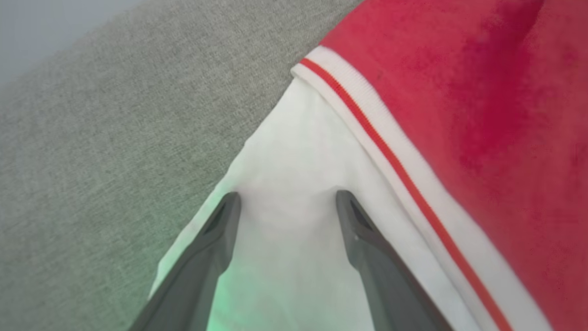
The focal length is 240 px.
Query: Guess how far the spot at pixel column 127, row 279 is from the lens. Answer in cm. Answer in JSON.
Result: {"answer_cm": 11.0}
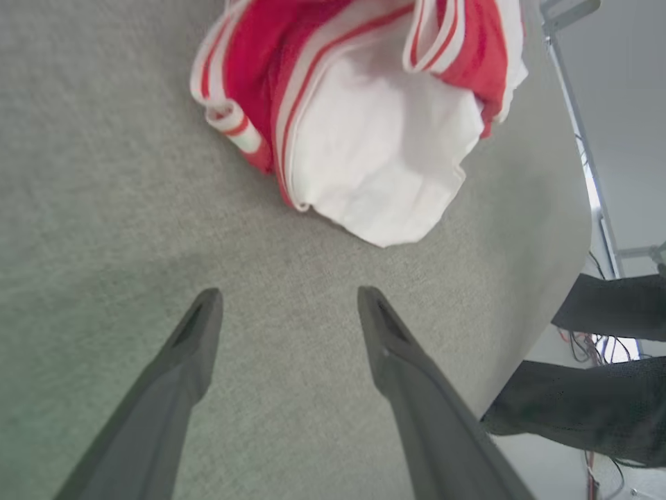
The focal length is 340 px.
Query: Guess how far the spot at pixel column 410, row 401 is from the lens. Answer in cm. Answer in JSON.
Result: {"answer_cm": 7.3}
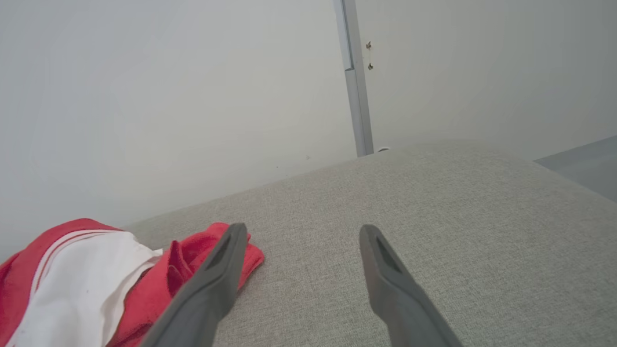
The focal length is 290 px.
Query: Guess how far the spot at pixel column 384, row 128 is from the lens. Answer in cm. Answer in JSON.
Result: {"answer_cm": 61.5}
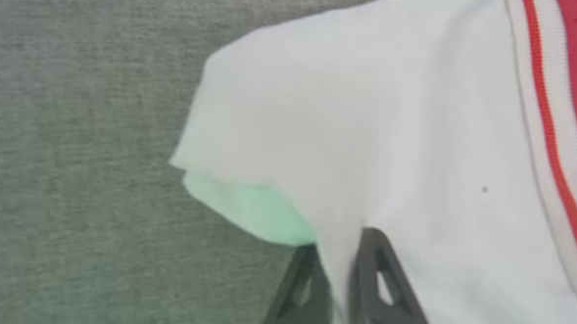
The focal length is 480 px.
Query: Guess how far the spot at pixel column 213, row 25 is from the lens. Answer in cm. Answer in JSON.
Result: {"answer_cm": 15.8}
